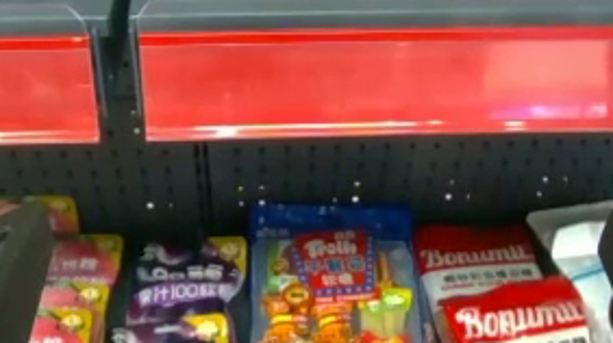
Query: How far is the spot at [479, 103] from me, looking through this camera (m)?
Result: Somewhere near 0.273 metres.
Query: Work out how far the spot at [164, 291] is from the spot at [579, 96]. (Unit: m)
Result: Just about 0.457 metres.
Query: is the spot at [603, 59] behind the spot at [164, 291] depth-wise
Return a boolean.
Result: false
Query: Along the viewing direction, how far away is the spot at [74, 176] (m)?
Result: It's about 0.686 metres away.
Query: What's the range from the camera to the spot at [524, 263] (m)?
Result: Maybe 0.675 metres.
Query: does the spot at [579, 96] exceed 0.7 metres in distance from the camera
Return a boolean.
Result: false
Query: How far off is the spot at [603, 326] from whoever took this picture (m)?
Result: Somewhere near 0.617 metres.
